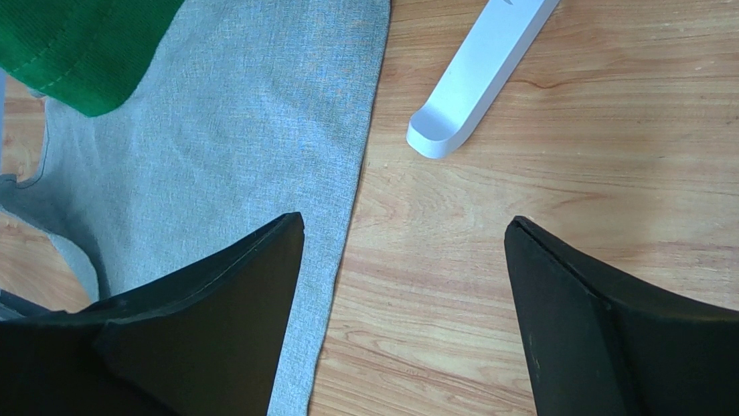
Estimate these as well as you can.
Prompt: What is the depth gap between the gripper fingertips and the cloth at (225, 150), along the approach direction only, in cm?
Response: Approx. 17.5 centimetres

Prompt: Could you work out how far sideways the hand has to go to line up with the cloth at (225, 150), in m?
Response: 0.156 metres to the left

